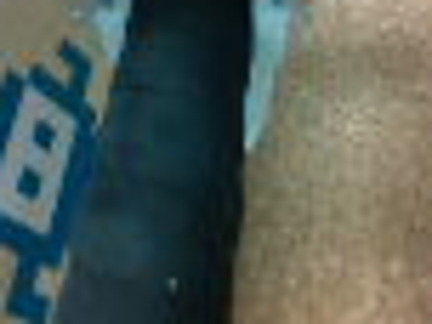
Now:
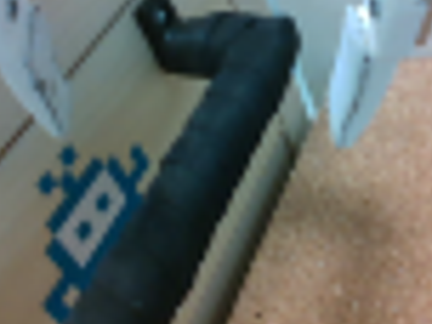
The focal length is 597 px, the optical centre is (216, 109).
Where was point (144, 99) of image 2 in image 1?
out of view
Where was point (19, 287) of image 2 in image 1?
out of view
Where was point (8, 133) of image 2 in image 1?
out of view
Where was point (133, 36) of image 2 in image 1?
out of view
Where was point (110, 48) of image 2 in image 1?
out of view
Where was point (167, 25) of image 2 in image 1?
out of view
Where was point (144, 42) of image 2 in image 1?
out of view
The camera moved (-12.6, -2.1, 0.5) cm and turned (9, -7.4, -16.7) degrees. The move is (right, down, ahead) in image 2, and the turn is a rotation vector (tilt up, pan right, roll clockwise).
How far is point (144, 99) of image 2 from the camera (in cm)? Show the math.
Match in image 1: out of view, so can't triangulate
Estimated depth ≈ 30.2 cm
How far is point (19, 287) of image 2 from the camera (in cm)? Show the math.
Match in image 1: out of view, so can't triangulate
Estimated depth ≈ 24.3 cm
